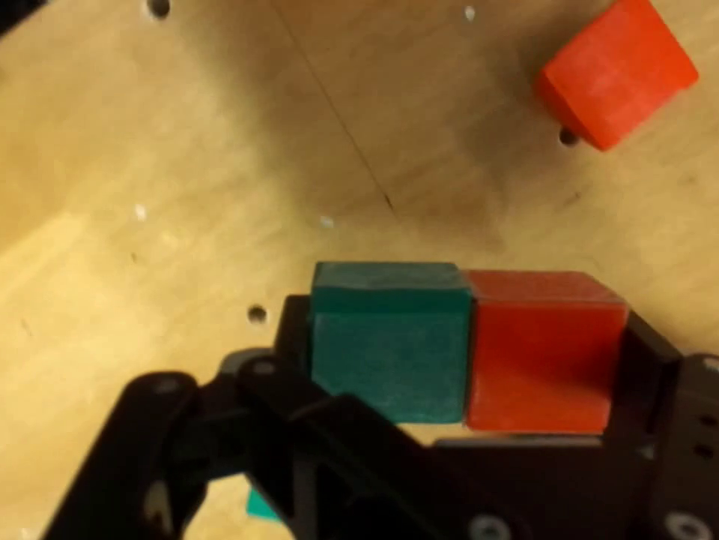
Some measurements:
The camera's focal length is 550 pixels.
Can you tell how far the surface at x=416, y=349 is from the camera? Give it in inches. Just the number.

5.5

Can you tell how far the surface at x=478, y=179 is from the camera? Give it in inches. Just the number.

9.4

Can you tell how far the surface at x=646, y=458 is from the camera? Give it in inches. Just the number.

3.6

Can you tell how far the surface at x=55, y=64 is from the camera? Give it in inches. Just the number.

8.8

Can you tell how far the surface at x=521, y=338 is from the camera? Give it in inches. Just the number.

5.5

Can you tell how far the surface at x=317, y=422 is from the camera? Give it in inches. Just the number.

3.6

